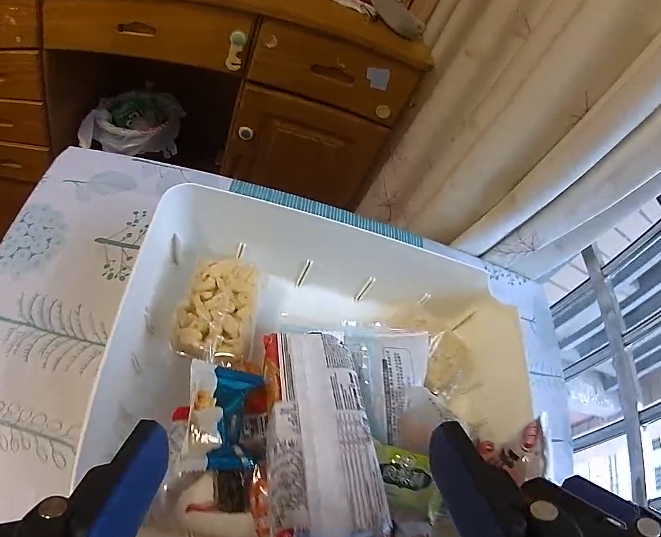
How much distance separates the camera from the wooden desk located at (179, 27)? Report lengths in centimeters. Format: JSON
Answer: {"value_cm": 66.8}
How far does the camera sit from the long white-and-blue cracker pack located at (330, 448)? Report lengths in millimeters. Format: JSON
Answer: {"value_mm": 210}
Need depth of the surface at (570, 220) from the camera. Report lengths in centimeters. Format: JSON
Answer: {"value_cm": 40.4}
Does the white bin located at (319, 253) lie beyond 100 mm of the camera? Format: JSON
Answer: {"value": true}
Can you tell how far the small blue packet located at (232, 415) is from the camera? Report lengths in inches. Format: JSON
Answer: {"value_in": 9.7}
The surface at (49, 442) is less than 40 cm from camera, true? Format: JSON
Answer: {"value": true}
